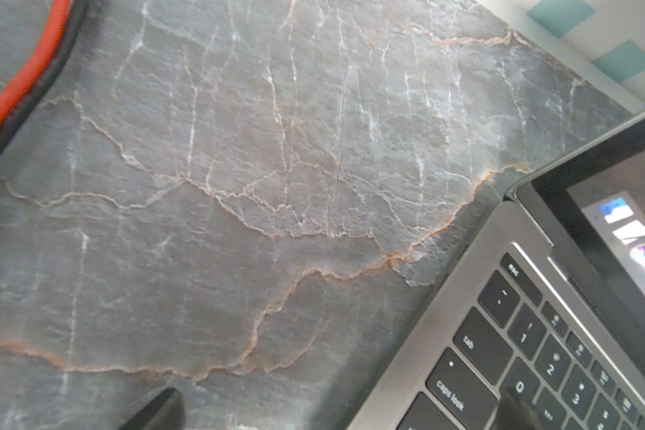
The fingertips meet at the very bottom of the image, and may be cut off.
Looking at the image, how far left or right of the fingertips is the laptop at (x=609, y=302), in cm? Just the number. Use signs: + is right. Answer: +12.7
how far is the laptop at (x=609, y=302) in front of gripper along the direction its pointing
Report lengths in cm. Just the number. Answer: 5.5
